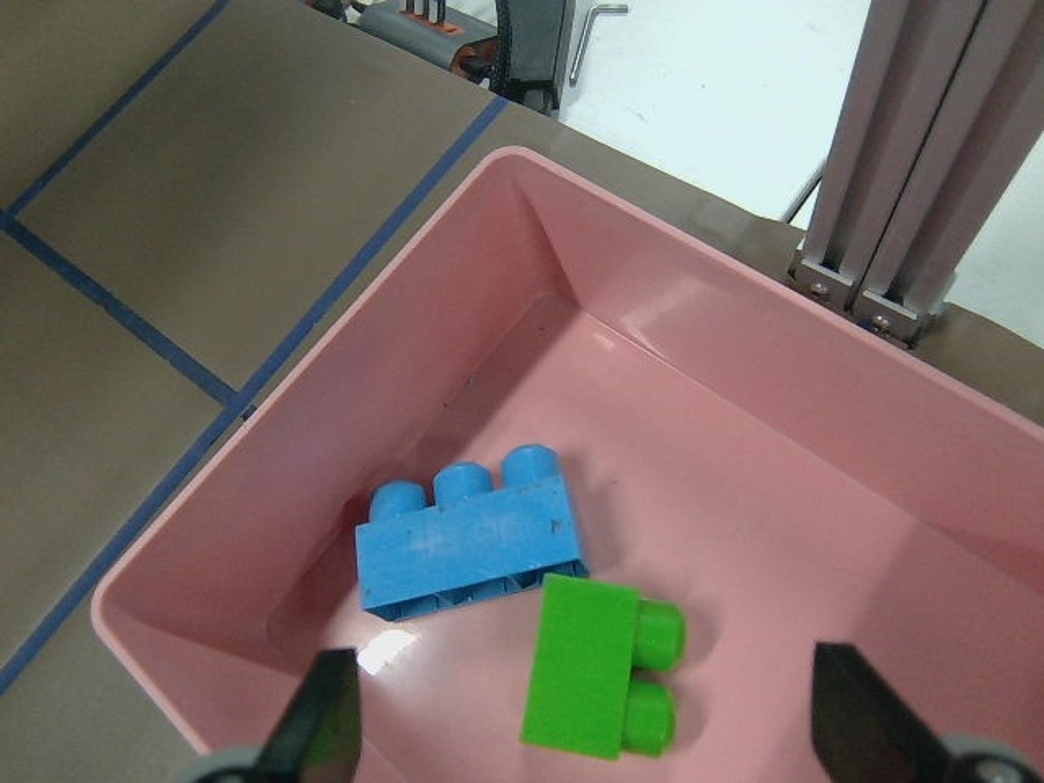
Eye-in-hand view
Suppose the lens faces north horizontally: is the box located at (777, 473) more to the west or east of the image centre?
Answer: east
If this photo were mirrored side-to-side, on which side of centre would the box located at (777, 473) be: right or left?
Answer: left
